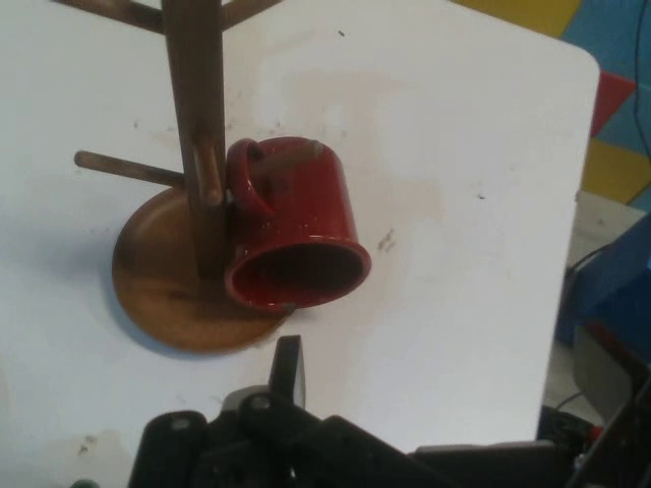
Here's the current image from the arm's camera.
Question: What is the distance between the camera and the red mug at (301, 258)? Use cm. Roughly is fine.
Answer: 47cm

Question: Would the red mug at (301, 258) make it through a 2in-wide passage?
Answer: no

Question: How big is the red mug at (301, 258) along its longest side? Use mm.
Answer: 127mm

